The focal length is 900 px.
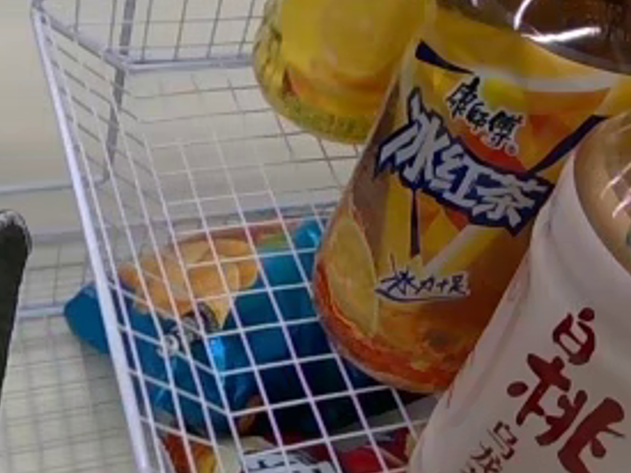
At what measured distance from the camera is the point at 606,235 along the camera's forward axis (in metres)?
0.17

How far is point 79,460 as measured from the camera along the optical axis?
15.43 inches

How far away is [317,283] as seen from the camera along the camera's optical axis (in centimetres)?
28.3

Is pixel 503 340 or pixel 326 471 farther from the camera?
pixel 326 471

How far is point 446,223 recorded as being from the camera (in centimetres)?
23.4

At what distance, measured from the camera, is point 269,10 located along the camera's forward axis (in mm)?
295

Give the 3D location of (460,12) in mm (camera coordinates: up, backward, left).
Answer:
(52, -208, -34)

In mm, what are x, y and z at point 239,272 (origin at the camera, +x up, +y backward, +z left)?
(-14, -348, 30)

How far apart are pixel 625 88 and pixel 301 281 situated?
0.581ft

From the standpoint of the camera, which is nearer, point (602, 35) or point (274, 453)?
point (602, 35)

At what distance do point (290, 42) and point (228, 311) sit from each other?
0.353 feet

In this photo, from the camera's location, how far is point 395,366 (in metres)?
0.27

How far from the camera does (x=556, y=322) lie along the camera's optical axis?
18.5 cm

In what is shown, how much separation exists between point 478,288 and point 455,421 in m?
0.04

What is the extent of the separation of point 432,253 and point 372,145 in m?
0.03

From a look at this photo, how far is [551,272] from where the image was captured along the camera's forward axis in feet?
0.61

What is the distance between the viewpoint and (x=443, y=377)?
26.8 cm

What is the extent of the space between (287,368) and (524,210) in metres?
0.14

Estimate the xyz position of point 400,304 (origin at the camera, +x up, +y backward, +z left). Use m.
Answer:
(-0.019, -0.255, -0.023)

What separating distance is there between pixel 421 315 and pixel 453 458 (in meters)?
0.04
